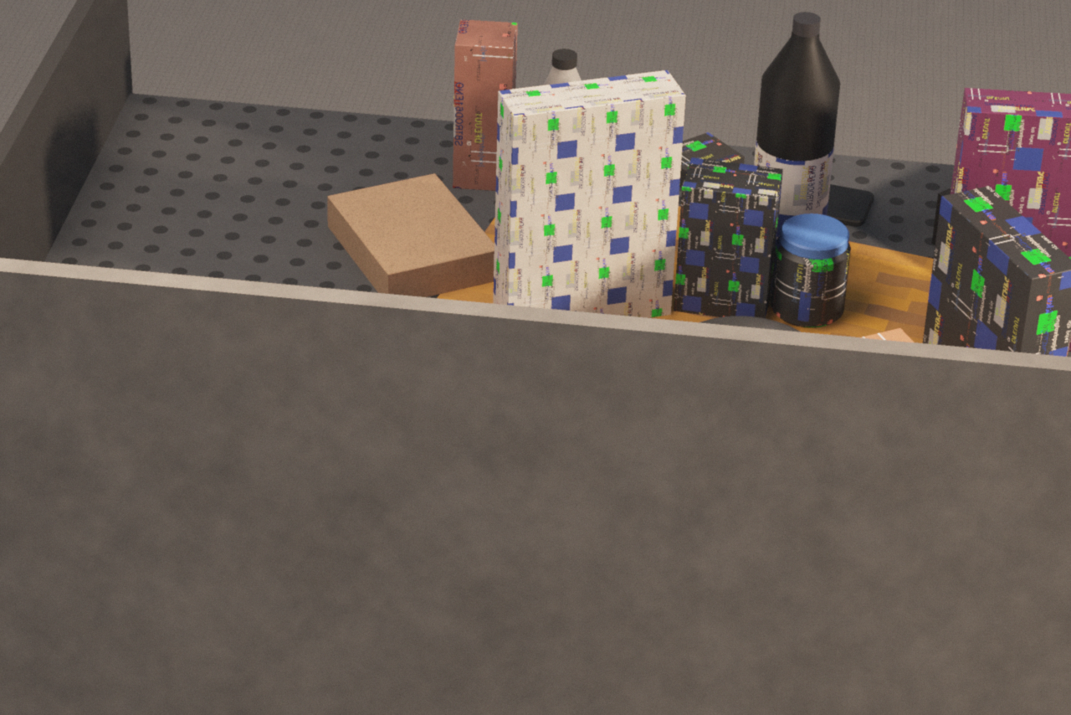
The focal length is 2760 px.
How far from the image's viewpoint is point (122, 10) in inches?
134.31

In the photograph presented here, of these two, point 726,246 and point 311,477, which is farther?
point 726,246

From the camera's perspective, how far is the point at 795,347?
2.25m

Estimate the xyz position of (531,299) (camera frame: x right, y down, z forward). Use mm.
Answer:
(-4, -64, 3034)

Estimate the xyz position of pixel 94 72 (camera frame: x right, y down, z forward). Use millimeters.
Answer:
(-527, -341, 3306)

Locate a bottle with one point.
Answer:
(799, 120)

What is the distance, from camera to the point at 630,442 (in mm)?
2326

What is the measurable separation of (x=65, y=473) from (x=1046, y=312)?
3.344 feet

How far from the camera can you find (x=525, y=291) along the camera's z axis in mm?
3026

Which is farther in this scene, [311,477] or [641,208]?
[641,208]

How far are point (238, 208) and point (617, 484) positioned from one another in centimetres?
104.6

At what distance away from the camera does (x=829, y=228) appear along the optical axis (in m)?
3.07

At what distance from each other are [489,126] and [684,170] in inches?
9.57

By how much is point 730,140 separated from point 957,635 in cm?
238.5

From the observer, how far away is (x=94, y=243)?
3.19 meters

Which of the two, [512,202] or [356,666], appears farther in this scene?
[512,202]

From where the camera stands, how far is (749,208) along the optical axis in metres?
3.02

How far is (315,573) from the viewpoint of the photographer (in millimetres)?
2449
